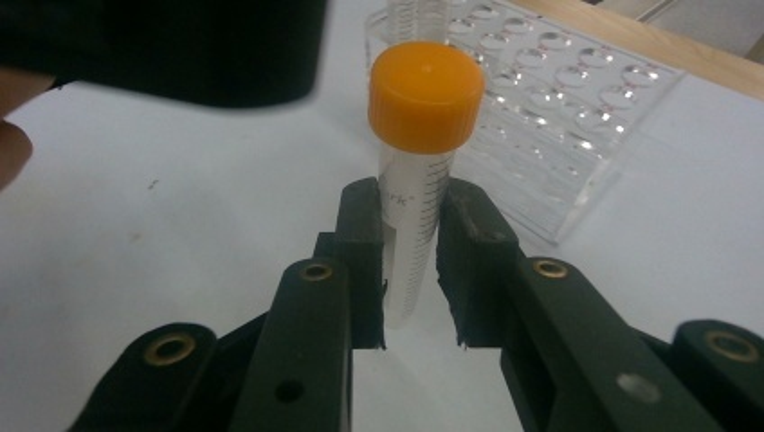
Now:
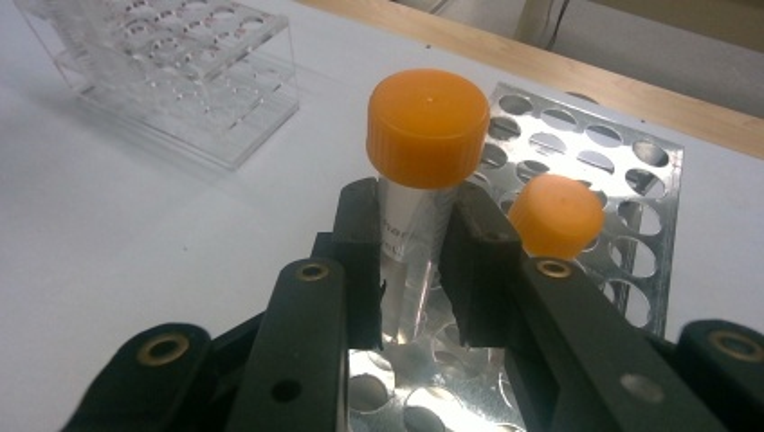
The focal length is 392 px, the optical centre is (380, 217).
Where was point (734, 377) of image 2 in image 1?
on the gripper
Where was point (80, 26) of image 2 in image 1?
hidden
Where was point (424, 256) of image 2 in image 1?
moved
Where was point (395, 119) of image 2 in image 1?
moved
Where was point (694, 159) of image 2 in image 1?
out of view
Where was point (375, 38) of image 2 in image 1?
[696, 90]
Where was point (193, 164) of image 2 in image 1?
hidden
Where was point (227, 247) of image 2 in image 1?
hidden
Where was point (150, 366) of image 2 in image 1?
on the gripper
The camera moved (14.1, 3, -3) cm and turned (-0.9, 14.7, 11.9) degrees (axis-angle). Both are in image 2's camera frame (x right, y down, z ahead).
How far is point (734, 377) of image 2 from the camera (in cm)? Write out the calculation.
Match in image 1: it moves with the camera, so can't triangulate
Depth by eye ≈ 5.3 cm
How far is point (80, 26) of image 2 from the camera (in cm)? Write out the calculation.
Match in image 1: hidden, so can't triangulate
Depth by eye ≈ 23.8 cm
